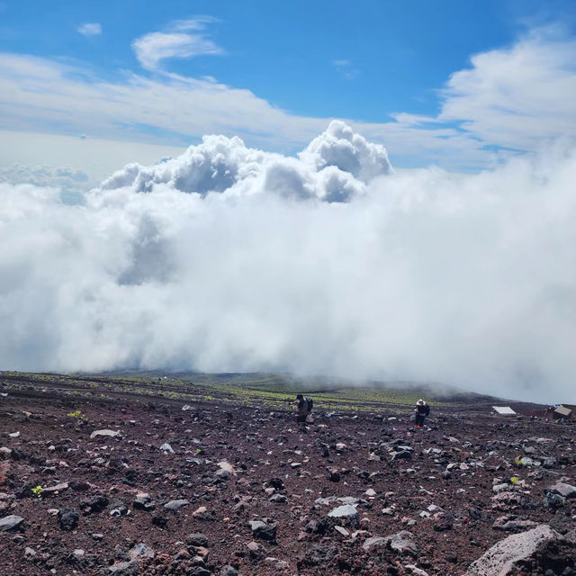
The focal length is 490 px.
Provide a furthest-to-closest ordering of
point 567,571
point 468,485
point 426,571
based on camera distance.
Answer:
point 468,485 → point 426,571 → point 567,571

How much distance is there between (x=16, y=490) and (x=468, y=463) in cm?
1473

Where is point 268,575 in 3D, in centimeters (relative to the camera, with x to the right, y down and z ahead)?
(-40, 589, 1012)

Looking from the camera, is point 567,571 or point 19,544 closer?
point 567,571

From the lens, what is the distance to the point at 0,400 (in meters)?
24.9

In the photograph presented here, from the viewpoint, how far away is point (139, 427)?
75.5 ft

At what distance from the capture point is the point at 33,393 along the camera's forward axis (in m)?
30.9

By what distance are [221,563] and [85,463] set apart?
769cm

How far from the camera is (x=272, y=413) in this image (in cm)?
3203

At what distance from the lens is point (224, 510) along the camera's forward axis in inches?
531

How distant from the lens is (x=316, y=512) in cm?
1324

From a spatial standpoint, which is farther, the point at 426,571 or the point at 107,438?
the point at 107,438

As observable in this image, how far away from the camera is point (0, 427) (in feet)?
60.6

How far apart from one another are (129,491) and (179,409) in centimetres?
1548

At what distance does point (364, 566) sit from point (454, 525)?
317 cm

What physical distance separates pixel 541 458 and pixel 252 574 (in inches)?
515

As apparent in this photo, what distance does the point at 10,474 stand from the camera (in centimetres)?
1418

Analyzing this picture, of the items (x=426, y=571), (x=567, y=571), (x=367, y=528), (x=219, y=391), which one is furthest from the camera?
(x=219, y=391)

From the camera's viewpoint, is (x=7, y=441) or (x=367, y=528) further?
(x=7, y=441)

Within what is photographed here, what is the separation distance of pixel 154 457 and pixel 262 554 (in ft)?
27.6

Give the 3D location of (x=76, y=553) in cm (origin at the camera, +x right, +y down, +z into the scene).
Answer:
(-462, 580, 1083)

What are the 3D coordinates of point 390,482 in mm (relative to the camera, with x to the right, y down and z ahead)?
(3337, 6365, 16156)

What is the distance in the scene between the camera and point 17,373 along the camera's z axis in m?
50.2
